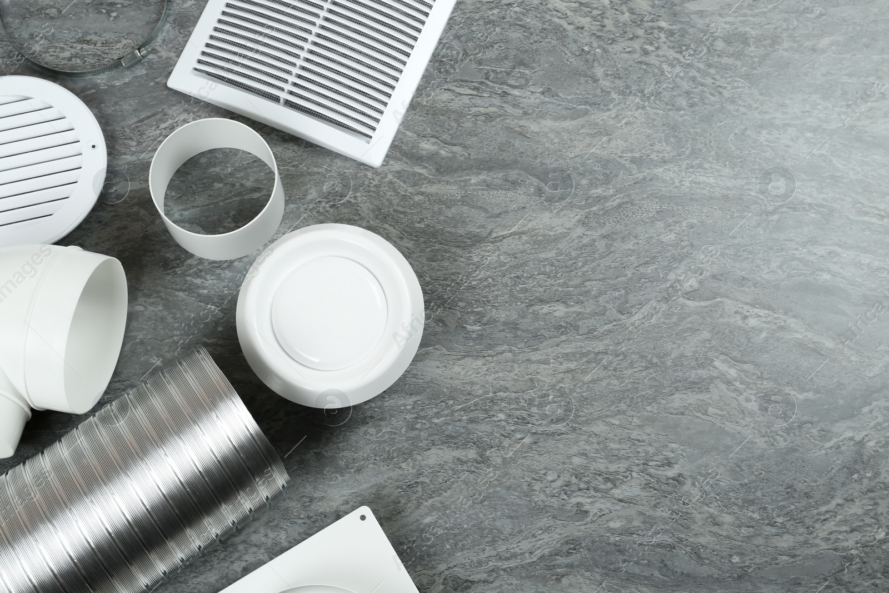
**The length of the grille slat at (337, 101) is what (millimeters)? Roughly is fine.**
73mm

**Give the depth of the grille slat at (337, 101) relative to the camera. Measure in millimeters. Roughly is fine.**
629mm

